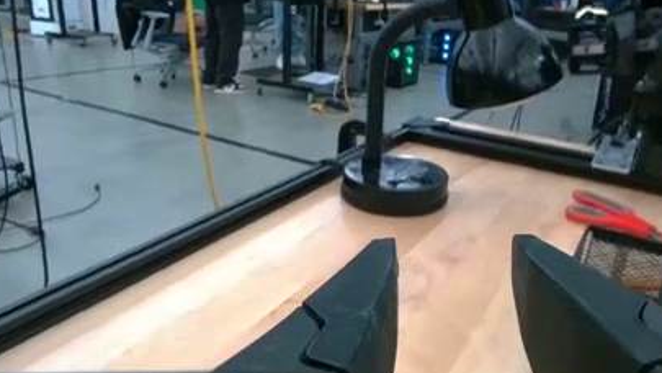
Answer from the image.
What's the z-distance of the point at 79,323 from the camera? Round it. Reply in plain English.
The estimated depth of the point at 79,323 from the camera is 39 centimeters.
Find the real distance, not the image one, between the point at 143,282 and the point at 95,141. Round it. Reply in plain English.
In the real scene, the point at 143,282 and the point at 95,141 are separated by 337 centimeters, point to point.
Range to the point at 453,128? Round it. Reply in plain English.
In this image, the depth of the point at 453,128 is roughly 85 centimeters.
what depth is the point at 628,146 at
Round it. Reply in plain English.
Along the camera's viewing axis, the point at 628,146 is 75 centimeters out.
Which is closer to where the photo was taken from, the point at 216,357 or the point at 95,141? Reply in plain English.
Between the point at 216,357 and the point at 95,141, the one that comes first in depth is the point at 216,357.
